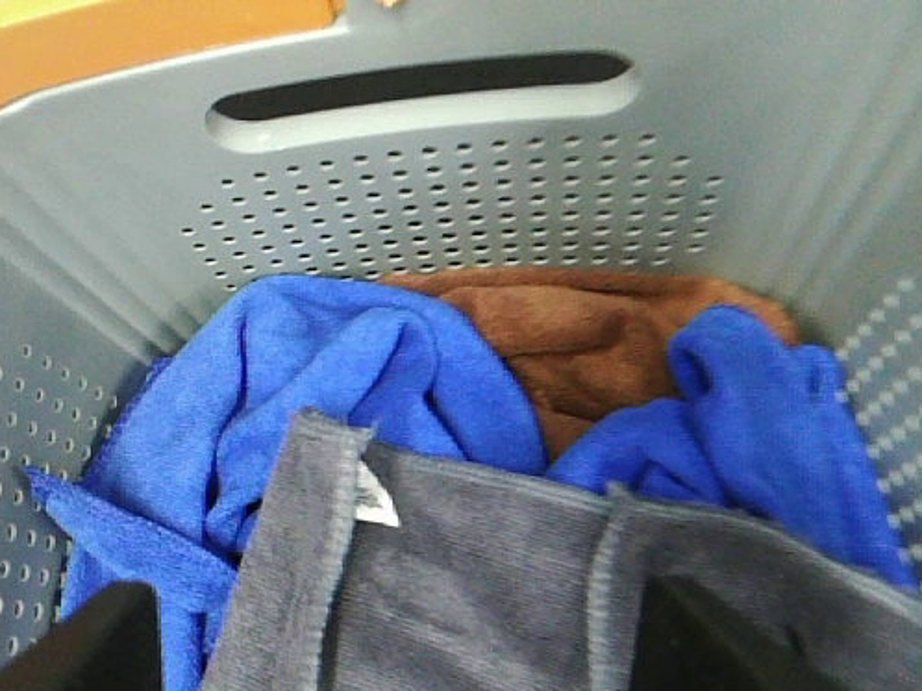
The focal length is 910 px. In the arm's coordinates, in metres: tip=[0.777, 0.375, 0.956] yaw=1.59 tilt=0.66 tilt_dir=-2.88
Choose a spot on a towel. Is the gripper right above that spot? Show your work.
Towel: at (580, 334)
Going straight down, the gripper lands at: (474, 653)
Error right in the picture ≈ 0.035 m
Error up in the picture ≈ 0.107 m
Picture right, in the arm's axes = (cos(yaw), sin(yaw)) = (cos(1.59), sin(1.59)) = (-0.019, 1.000)
Picture up, in the arm's axes = (-sin(yaw), cos(yaw)) = (-1.000, -0.019)
Move = error right × picture right + error up × picture up = 0.035 × (-0.019, 1.000) + 0.107 × (-1.000, -0.019) = (-0.108, 0.033) m
New position = tip + move = (0.777, 0.375) + (-0.108, 0.033) = (0.669, 0.408) m
Length of the move = √((-0.108)² + 0.033²) = 0.113 m
Lined up (within 0.02 m)? 0.113 ≥ 0.02, so no
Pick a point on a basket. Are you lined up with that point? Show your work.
Basket: at (791, 149)
Going straight down, the gripper lands at: (474, 653)
Error right in the picture ≈ 0.090 m
Error up in the picture ≈ 0.131 m
Picture right, in the arm's axes = (cos(yaw), sin(yaw)) = (cos(1.59), sin(1.59)) = (-0.019, 1.000)
Picture up, in the arm's axes = (-sin(yaw), cos(yaw)) = (-1.000, -0.019)
Move = error right × picture right + error up × picture up = 0.090 × (-0.019, 1.000) + 0.131 × (-1.000, -0.019) = (-0.133, 0.088) m
New position = tip + move = (0.777, 0.375) + (-0.133, 0.088) = (0.644, 0.463) m
Length of the move = √((-0.133)² + 0.088²) = 0.159 m
Lined up (within 0.02 m)? 0.159 ≥ 0.02, so no
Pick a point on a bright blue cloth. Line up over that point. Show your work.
Bright blue cloth: at (761, 439)
Going straight down, the gripper lands at: (474, 653)
Error right in the picture ≈ 0.082 m
Error up in the picture ≈ 0.059 m
Picture right, in the arm's axes = (cos(yaw), sin(yaw)) = (cos(1.59), sin(1.59)) = (-0.019, 1.000)
Picture up, in the arm's axes = (-sin(yaw), cos(yaw)) = (-1.000, -0.019)
Move = error right × picture right + error up × picture up = 0.082 × (-0.019, 1.000) + 0.059 × (-1.000, -0.019) = (-0.061, 0.081) m
New position = tip + move = (0.777, 0.375) + (-0.061, 0.081) = (0.716, 0.456) m
Length of the move = √((-0.061)² + 0.081²) = 0.101 m
Lined up before the move (within 0.02 m)? 0.101 ≥ 0.02, so no
